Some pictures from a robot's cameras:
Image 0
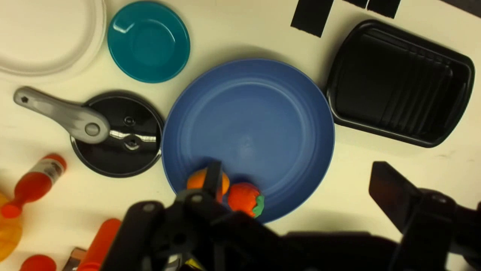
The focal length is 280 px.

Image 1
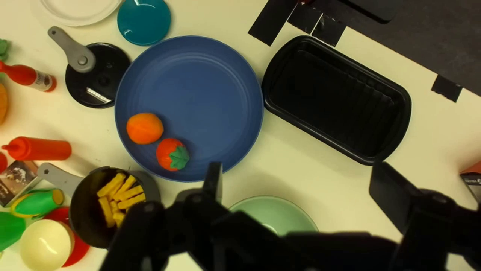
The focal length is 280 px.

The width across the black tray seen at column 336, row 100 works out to 6.1 inches.
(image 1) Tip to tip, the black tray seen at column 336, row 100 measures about 10.3 inches.
